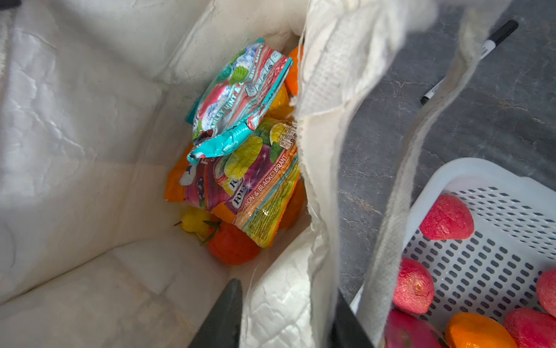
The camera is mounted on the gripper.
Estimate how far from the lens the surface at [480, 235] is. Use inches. 11.9 in
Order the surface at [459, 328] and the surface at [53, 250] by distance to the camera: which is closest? the surface at [53, 250]
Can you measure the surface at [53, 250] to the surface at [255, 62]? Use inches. 8.4 in
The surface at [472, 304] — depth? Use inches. 12.2 in
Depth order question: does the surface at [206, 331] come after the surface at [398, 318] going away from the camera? nope
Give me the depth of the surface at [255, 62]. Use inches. 8.2 in
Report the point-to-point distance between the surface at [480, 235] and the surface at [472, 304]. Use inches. 3.2 in
